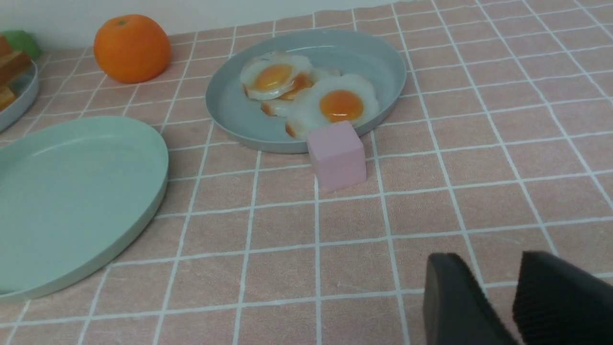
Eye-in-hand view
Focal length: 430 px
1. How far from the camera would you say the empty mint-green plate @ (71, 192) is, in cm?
roughly 35.9 centimetres
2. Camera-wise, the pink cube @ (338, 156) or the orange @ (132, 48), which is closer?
the pink cube
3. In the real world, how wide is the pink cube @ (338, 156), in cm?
roughly 3.8 centimetres
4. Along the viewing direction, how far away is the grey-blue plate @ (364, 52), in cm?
roughly 44.6 centimetres
